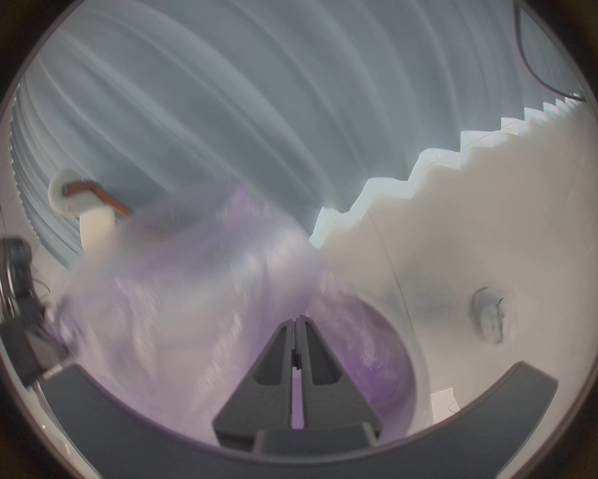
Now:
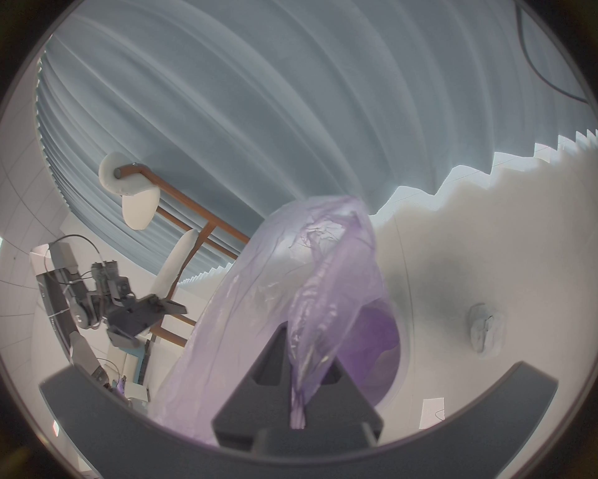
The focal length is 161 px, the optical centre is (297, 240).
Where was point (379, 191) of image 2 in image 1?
[348, 185]
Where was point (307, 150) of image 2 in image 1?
[264, 149]
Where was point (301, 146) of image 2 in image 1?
[258, 145]
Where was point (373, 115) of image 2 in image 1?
[333, 104]
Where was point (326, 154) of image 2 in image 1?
[286, 152]
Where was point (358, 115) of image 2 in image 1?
[316, 104]
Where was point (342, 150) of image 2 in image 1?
[303, 143]
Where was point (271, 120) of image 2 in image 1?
[223, 119]
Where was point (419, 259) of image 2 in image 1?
[404, 252]
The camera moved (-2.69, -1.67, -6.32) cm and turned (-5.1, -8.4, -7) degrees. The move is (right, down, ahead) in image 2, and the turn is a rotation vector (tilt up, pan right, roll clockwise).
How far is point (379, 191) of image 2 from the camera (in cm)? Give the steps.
In image 1: (348, 185)
Lens distortion: too large to triangulate
Estimated depth ≈ 46.4 cm
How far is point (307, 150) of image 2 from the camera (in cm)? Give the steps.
In image 1: (264, 149)
Lens distortion: too large to triangulate
Estimated depth ≈ 43.6 cm
